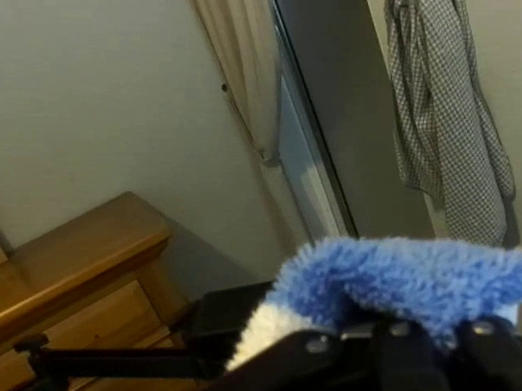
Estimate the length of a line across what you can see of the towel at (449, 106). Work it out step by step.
True span ~ 17.5 cm
Opposite edges: (397, 121), (484, 97)
Span in pixels = sqrt((484 - 397)**2 + (121 - 97)**2) = 90 px
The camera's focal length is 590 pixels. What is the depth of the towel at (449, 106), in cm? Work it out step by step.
Depth = focal length * true span / span in pixels = 590 * 17.5 / 90 = 114.7 cm
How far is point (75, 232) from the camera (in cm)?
171.3
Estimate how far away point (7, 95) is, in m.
1.668
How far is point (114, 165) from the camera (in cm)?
185.1
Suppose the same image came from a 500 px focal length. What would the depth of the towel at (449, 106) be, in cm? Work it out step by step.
Depth = focal length * true span / span in pixels = 500 * 17.5 / 90 = 97.2 cm
